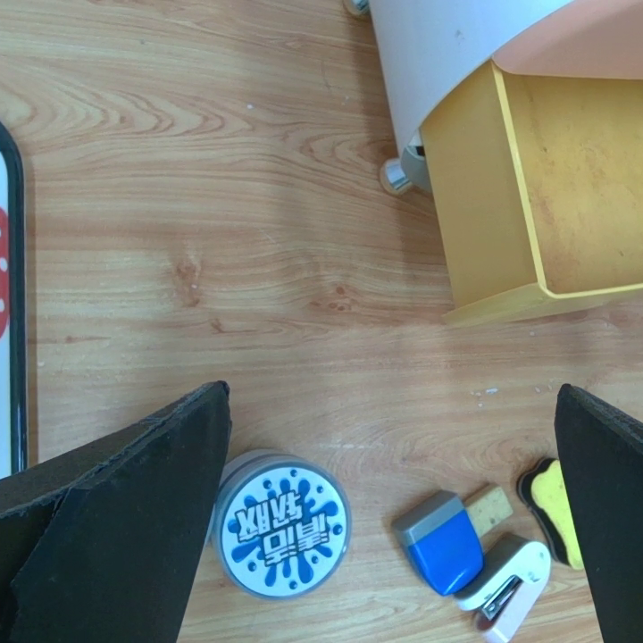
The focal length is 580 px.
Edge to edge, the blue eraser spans 0.04 meters.
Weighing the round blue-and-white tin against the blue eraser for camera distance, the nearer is the round blue-and-white tin.
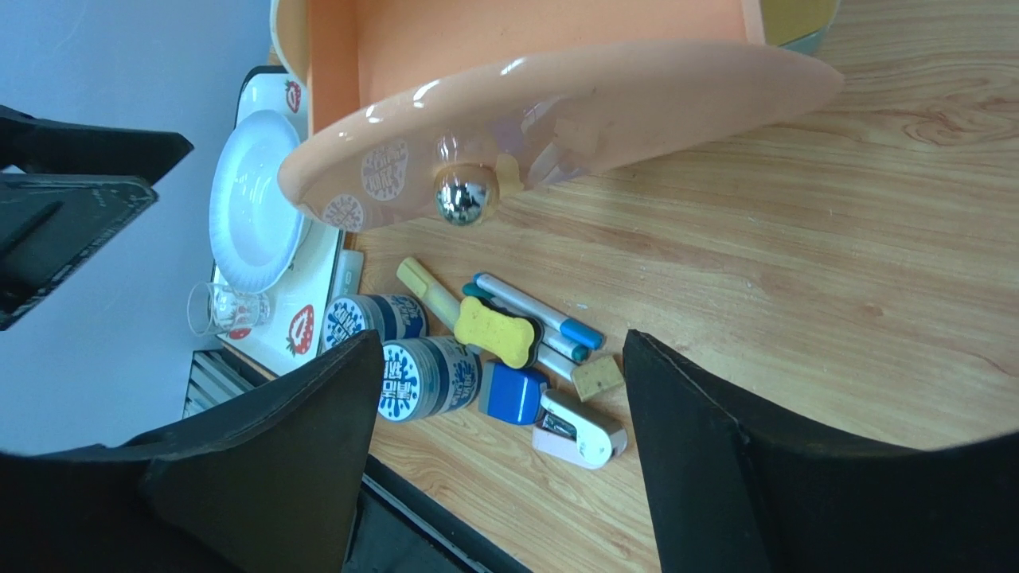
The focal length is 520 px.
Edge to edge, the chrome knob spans 0.02 meters.
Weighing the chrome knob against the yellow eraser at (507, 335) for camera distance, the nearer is the chrome knob.
